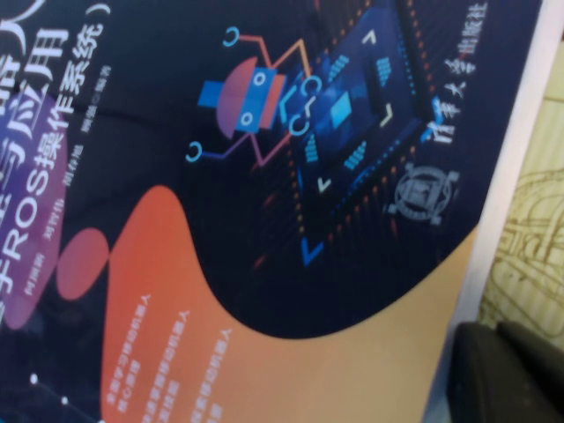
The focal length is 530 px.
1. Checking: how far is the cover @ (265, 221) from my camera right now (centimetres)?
14.4 cm
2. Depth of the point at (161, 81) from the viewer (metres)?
0.175 m
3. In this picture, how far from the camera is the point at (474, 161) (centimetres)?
11.9 cm
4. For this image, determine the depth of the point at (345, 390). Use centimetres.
12.5 cm
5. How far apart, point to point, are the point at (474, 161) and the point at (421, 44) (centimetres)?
3.3 cm
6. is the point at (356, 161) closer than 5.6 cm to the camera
no
